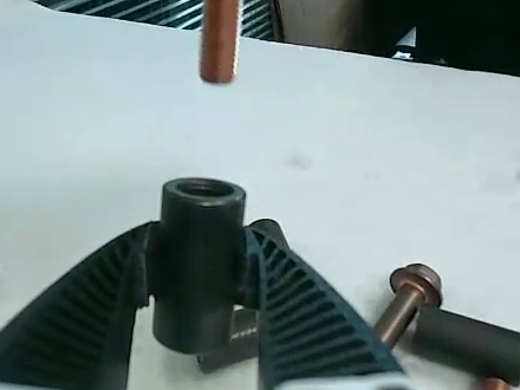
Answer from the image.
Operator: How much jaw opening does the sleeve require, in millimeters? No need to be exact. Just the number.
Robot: 22
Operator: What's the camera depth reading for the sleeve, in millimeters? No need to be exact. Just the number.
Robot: 118
